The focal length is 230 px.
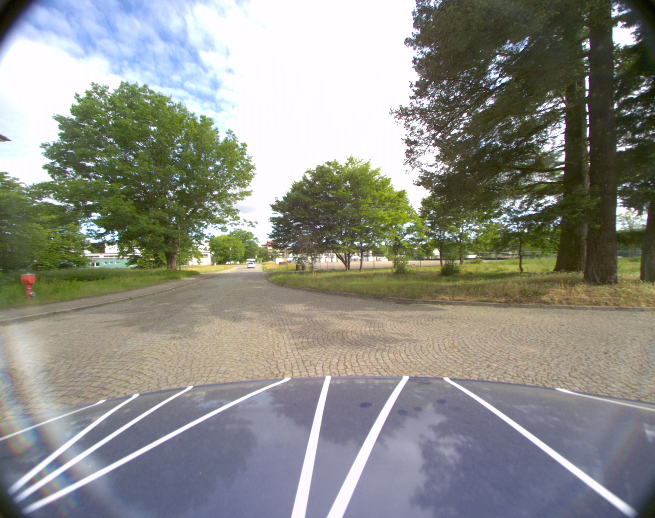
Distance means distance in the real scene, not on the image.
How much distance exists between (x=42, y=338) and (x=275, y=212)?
19.7 metres

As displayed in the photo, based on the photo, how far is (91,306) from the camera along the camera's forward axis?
9.55 m

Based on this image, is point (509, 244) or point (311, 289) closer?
point (311, 289)

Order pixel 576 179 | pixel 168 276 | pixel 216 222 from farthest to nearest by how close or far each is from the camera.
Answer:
pixel 216 222 → pixel 168 276 → pixel 576 179

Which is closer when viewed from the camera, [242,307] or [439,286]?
[242,307]

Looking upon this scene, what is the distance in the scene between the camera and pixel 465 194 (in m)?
9.54

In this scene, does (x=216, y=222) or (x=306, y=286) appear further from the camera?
(x=216, y=222)

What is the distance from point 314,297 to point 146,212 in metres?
20.8

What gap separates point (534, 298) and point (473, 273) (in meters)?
9.43

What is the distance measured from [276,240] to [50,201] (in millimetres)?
17103

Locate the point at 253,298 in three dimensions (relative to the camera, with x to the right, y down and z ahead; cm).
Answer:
(-354, 171, 1080)

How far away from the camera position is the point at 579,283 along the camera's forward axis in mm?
8898

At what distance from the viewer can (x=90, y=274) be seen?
26810mm

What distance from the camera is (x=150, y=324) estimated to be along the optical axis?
6350 mm

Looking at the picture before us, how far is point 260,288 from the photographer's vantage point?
48.0ft

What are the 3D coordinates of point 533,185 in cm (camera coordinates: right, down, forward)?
(1221, -456, 1371)

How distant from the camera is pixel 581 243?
10.7 metres

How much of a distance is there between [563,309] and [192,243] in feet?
93.1

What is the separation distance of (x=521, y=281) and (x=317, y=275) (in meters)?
13.5

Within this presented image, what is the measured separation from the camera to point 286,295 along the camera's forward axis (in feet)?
38.3

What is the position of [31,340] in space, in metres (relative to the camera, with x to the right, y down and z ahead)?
(-6.96, 1.85, 5.39)

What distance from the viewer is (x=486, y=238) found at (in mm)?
27858

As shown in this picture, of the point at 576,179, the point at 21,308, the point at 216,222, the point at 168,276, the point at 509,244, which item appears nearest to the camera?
the point at 21,308
